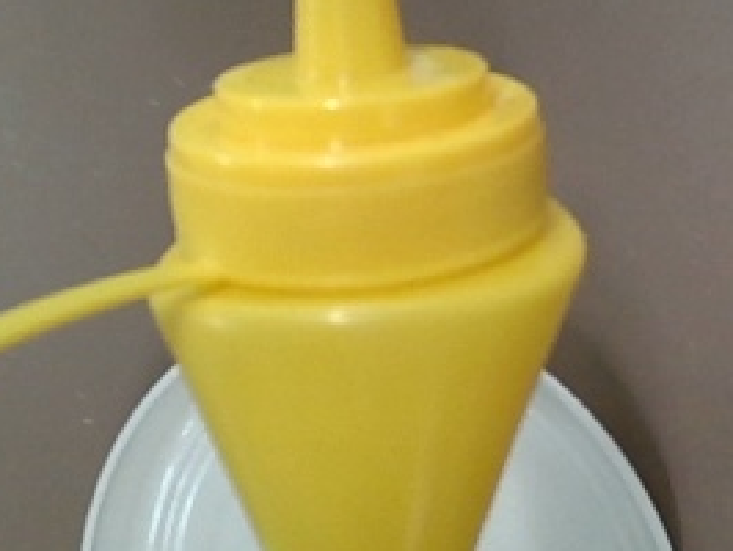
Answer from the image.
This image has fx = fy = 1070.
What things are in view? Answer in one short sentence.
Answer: A yellow squeeze bottle and a round white plate-like object on a grey-brown surface.
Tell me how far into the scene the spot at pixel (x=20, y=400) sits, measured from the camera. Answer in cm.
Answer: Roughly 41.5 centimetres.
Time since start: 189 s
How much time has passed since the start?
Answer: 189 s
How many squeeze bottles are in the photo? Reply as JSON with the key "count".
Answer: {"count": 1}
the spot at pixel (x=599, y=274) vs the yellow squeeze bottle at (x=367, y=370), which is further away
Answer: The spot at pixel (x=599, y=274).
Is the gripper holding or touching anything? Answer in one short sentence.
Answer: No gripper fingers are visible, so nothing can be seen being held or touched.
